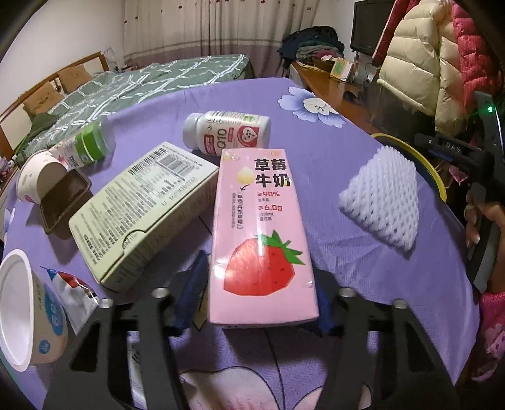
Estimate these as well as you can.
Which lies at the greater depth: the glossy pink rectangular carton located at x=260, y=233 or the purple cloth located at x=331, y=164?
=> purple cloth
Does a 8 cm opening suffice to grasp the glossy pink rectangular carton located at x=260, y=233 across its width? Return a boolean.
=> True
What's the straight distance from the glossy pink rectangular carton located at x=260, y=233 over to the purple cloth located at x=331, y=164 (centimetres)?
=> 14.8
